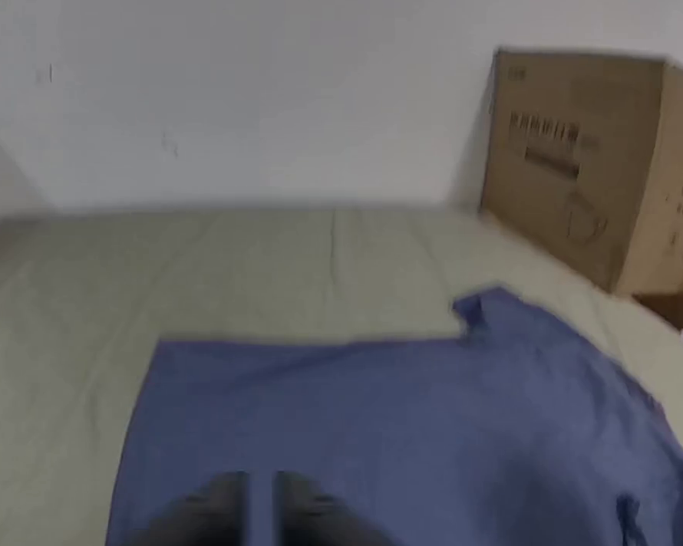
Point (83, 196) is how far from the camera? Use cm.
102.3cm.
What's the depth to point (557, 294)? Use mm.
789mm.
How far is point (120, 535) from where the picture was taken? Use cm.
27.8cm.
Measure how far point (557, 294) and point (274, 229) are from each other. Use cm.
60.5cm.
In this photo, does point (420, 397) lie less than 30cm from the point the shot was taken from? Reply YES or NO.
NO.
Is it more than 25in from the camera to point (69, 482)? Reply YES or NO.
NO.
